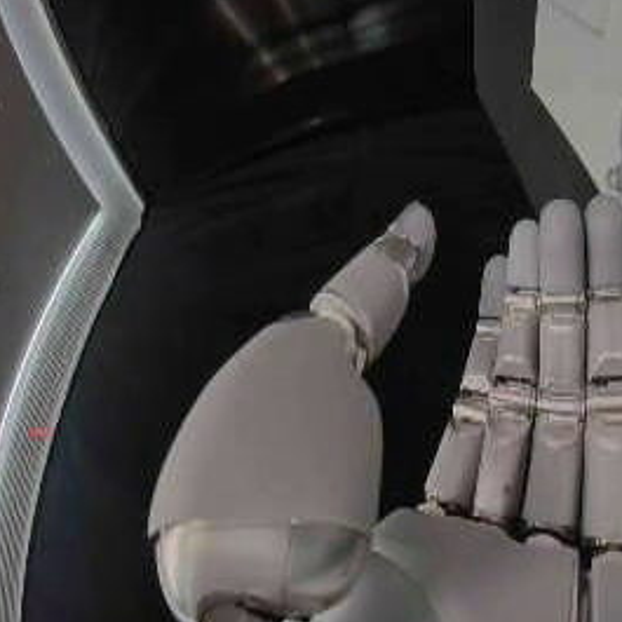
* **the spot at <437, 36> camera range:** 31.4 inches
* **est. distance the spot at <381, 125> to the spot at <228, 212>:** 23.7 inches
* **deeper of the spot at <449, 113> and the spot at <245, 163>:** The spot at <245, 163>
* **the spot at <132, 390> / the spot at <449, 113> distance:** 52.3 inches
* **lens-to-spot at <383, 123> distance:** 43.0 inches
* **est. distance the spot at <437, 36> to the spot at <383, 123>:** 13.1 inches
